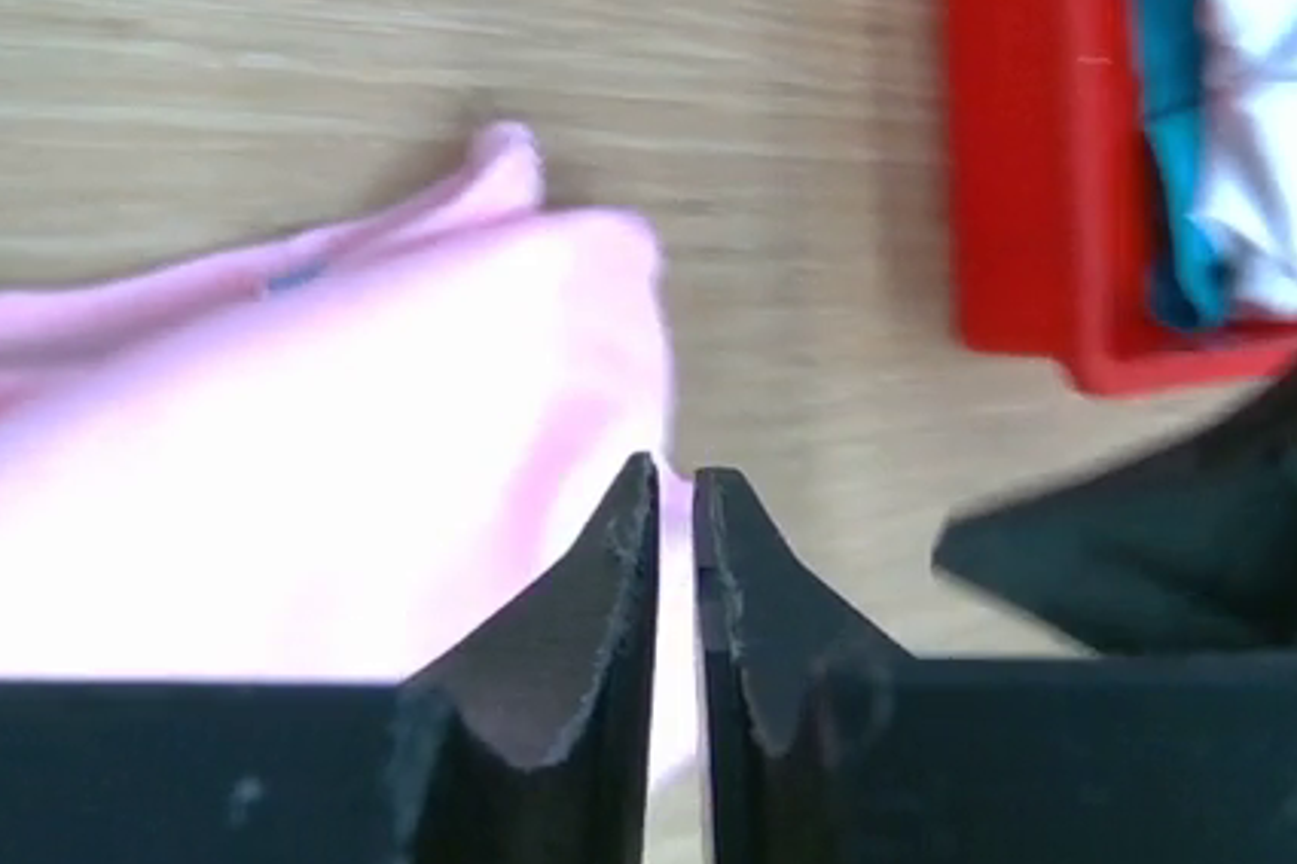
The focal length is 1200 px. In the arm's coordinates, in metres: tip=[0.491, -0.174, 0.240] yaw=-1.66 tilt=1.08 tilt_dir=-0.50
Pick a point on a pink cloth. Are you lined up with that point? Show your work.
Pink cloth: at (273, 462)
Where the gripper would land, going straight down: (241, 448)
Offset right in the picture: about 0.008 m
Offset up in the picture: about -0.003 m
Picture right, in the arm's axes = (cos(yaw), sin(yaw)) = (cos(-1.66), sin(-1.66)) = (-0.089, -0.996)
Picture up, in the arm's axes = (-sin(yaw), cos(yaw)) = (0.996, -0.089)
Move = offset right * picture right + offset up * picture up = 0.008 * (-0.089, -0.996) + (-0.003) * (0.996, -0.089) = (-0.004, -0.008) m
Target = tip + move = (0.491, -0.174) + (-0.004, -0.008) = (0.487, -0.182) m
Length of the move = sqrt((-0.004)^2 + (-0.008)^2) = 0.009 m
Lined up (within 0.02 m)? 0.009 < 0.02, so yes
